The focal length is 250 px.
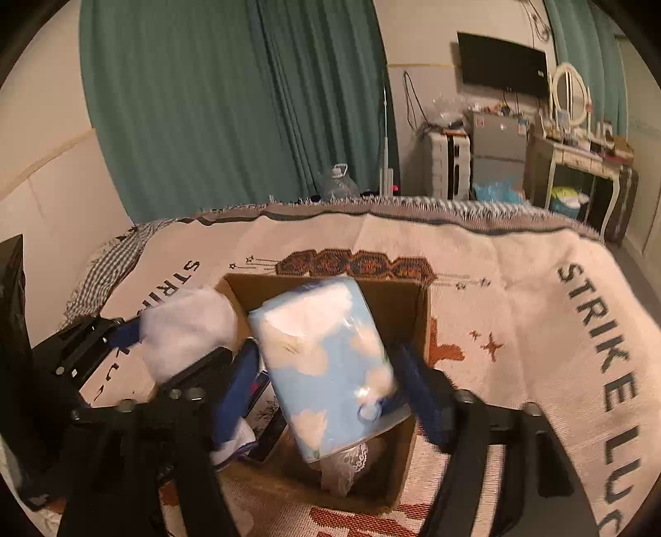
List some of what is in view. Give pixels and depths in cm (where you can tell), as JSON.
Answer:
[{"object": "blue floral tissue pack", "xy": [326, 364], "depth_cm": 10.3}, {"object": "cream blanket", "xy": [516, 298], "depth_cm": 28.1}, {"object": "dresser", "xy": [578, 165]}]

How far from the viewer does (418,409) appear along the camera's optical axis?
0.079 meters

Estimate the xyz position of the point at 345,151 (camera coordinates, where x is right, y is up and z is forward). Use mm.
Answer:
(132, 1063, 1965)

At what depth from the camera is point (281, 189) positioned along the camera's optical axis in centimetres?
194.9

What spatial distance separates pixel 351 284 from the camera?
117mm

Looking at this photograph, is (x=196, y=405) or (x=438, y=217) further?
(x=438, y=217)

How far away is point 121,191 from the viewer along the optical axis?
0.742m

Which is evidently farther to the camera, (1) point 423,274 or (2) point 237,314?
(1) point 423,274

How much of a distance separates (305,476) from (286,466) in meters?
0.020

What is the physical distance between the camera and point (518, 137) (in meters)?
1.111

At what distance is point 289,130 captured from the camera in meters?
1.872

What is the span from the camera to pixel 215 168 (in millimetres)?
1265

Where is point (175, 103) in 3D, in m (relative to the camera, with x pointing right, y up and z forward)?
(-0.780, 0.880, 0.885)

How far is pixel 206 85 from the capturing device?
3.362ft

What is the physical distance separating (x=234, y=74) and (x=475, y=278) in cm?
181.7

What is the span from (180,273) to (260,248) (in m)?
0.187

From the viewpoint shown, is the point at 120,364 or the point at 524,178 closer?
the point at 120,364

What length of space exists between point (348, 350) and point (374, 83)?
212.0cm
